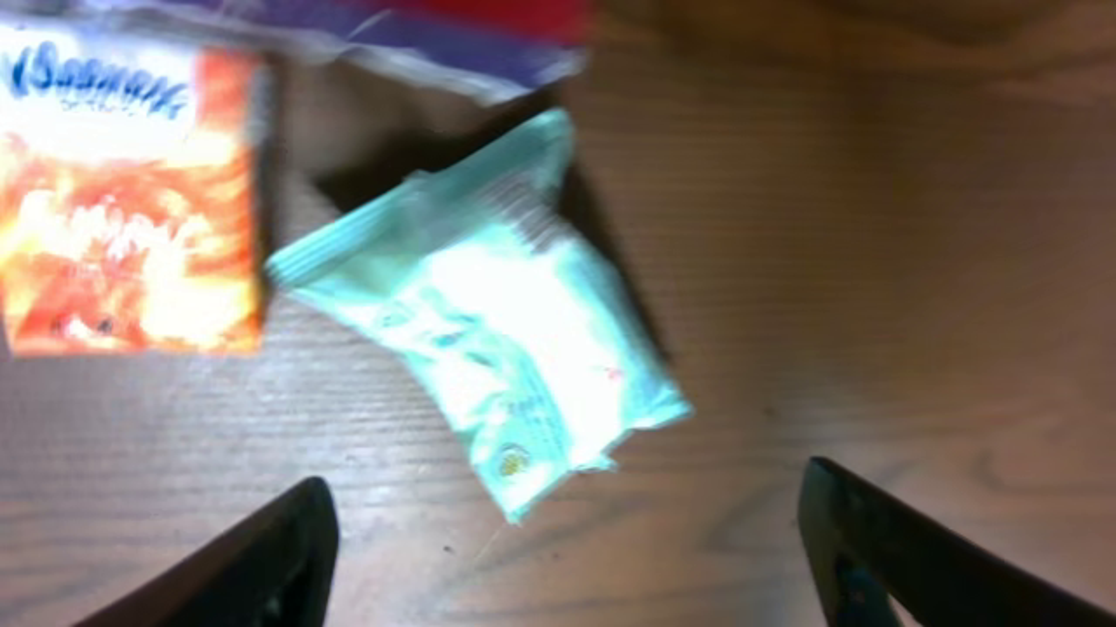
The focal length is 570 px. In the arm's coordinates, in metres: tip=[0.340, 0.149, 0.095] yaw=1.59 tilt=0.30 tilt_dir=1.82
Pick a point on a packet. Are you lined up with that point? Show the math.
Packet: at (450, 269)
Spot straight below the gripper: (476, 341)
Offset right in the picture: about -0.006 m
Offset up in the picture: about 0.024 m
Picture right, in the arm's axes = (cos(yaw), sin(yaw)) = (cos(1.59), sin(1.59)) = (-0.019, 1.000)
Picture up, in the arm's axes = (-sin(yaw), cos(yaw)) = (-1.000, -0.019)
Move = offset right * picture right + offset up * picture up = -0.006 * (-0.019, 1.000) + 0.024 * (-1.000, -0.019) = (-0.024, -0.006) m
Goal = tip + move = (0.340, 0.149) + (-0.024, -0.006) = (0.316, 0.143) m
Length of the move = sqrt((-0.024)^2 + (-0.006)^2) = 0.025 m
Lined up (within 0.02 m)? 0.025 >= 0.02, so no
